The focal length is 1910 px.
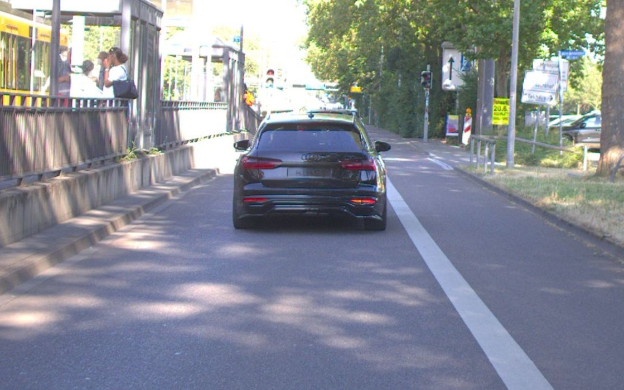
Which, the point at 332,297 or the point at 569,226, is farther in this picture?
the point at 569,226

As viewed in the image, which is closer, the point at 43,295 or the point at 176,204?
the point at 43,295

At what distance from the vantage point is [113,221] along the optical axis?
874 inches

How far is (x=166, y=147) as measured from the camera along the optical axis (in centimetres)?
3366

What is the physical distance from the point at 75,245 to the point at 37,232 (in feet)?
2.11

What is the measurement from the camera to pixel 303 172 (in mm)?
22112

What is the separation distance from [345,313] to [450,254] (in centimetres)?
569

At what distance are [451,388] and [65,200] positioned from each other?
11250 mm

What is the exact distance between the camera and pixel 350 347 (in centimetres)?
1192

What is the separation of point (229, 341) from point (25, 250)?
5.65m

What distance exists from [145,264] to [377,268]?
2186 mm

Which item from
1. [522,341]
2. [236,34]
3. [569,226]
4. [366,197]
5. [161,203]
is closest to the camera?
[522,341]

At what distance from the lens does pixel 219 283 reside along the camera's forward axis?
1624 centimetres

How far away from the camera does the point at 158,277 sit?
16607 mm

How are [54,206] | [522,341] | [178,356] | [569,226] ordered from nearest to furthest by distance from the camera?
[178,356] < [522,341] < [54,206] < [569,226]

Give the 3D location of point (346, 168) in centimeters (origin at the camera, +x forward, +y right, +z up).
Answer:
(2166, 39, 30)

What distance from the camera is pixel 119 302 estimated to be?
14.4m

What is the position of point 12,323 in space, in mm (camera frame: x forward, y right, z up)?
(12874, -2007, -858)

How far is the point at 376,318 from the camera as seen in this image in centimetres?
1355

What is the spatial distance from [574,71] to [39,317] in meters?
46.2

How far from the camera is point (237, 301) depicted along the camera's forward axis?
47.9 feet

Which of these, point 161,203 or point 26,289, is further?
point 161,203

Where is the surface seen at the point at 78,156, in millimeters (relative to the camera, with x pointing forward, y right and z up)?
(22727, -2769, 456)
